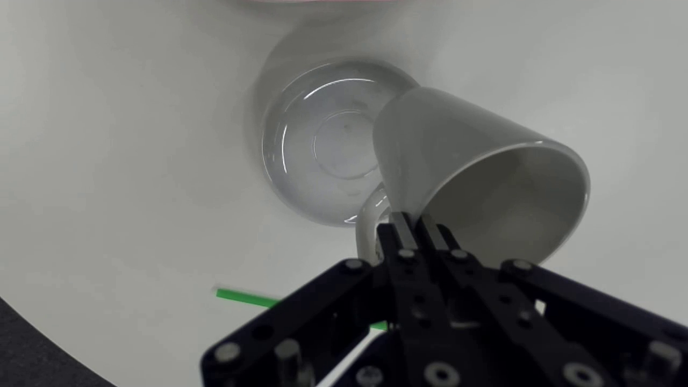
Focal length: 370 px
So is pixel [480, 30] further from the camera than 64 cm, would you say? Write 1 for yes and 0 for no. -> 0
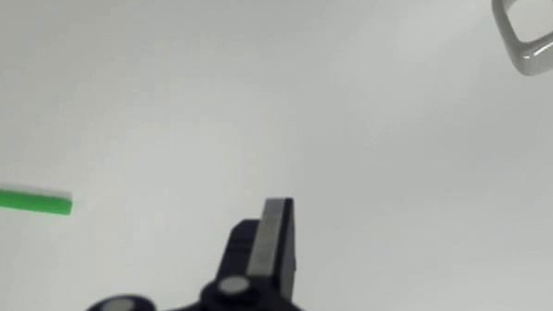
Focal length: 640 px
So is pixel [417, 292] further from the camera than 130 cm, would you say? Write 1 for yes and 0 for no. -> 0
